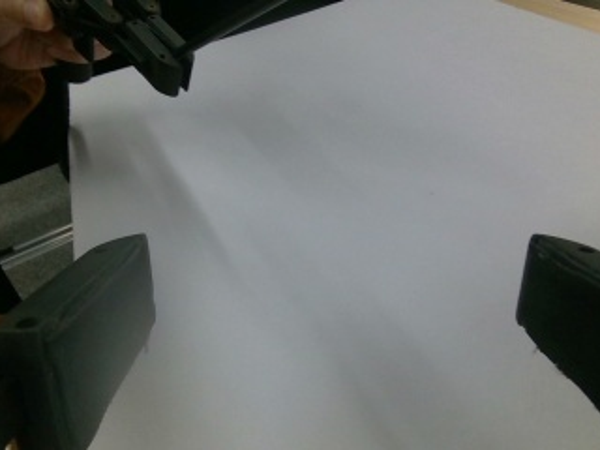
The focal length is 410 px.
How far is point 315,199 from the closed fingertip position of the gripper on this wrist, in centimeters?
17.2

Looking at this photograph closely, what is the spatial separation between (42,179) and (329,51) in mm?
1615

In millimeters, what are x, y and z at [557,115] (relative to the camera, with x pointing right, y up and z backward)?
(197, 84, -309)

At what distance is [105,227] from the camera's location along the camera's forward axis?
0.971ft

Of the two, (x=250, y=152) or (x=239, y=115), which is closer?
(x=250, y=152)

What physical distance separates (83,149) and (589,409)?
41.5 centimetres

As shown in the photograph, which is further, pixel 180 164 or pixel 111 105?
pixel 111 105

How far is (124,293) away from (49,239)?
1.54 metres

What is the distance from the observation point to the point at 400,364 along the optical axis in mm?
194

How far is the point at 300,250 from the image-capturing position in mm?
253

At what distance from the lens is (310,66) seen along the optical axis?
1.407 ft

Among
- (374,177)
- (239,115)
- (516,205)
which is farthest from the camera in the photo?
(239,115)

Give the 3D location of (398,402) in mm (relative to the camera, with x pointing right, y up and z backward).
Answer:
(44, -80, -183)

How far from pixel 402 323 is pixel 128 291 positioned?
0.525 feet

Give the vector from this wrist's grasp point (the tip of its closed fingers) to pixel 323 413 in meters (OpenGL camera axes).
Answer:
(0.002, -0.079, -0.072)

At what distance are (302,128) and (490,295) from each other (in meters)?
0.20

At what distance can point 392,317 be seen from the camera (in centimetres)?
21.2

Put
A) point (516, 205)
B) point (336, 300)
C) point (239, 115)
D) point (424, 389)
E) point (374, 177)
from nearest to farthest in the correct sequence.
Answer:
point (424, 389), point (336, 300), point (516, 205), point (374, 177), point (239, 115)

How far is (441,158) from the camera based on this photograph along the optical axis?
29.4 centimetres

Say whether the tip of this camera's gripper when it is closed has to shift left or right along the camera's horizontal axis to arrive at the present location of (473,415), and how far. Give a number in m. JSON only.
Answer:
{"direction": "right", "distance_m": 0.066}

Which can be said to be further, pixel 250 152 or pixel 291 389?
pixel 250 152

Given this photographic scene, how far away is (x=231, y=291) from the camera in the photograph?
9.42 inches

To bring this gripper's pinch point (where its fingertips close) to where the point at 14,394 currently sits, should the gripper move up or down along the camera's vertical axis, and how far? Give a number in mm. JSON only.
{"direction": "down", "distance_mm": 17}

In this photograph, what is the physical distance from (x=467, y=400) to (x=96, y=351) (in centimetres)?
16.4

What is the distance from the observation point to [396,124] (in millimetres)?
331

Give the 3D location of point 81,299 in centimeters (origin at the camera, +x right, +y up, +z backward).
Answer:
(-3.6, -1.2, -6.6)

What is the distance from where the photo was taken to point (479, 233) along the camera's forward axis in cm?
24.2
